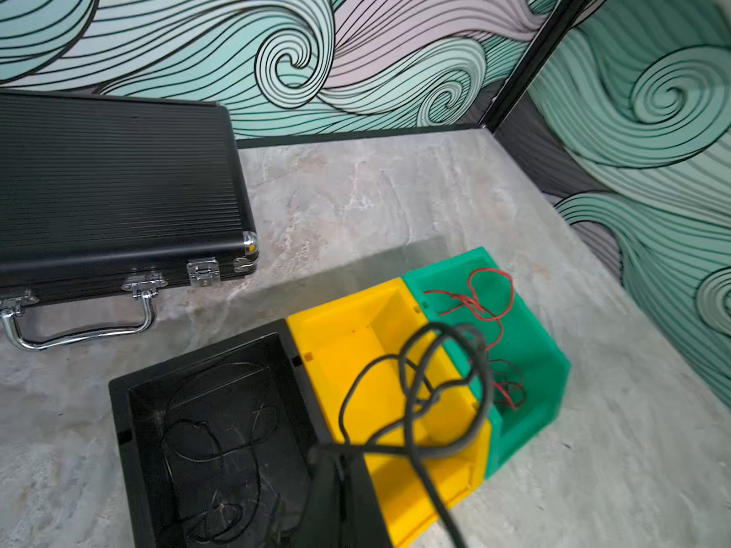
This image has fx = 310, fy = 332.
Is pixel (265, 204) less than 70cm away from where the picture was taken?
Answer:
Yes
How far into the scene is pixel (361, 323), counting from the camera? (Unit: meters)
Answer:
That's 0.328m.
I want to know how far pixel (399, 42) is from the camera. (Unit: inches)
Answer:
Close to 19.1in.
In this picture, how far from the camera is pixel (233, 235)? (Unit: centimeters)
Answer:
I'd estimate 27.7cm.
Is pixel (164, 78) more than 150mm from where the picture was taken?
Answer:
Yes
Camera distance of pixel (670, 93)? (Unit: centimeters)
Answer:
Depth: 51.7cm.
